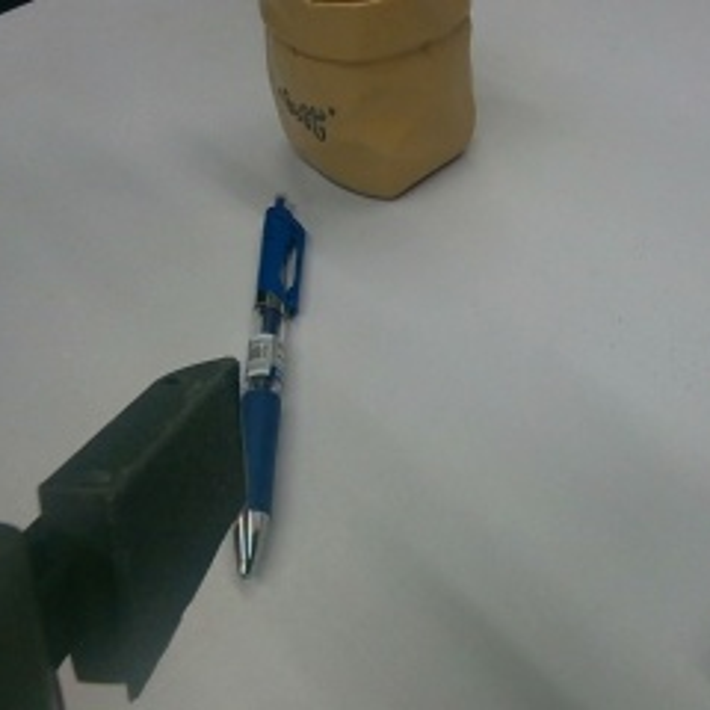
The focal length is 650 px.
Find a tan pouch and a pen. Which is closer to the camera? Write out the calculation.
Tan pouch: pixel (371, 66), depth ≈ 21.0 cm
Pen: pixel (282, 247), depth ≈ 23.1 cm
Depths: 21.0 < 23.1
Closer: tan pouch
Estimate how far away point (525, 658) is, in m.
0.151
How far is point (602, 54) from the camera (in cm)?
30.5
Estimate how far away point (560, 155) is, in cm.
26.2
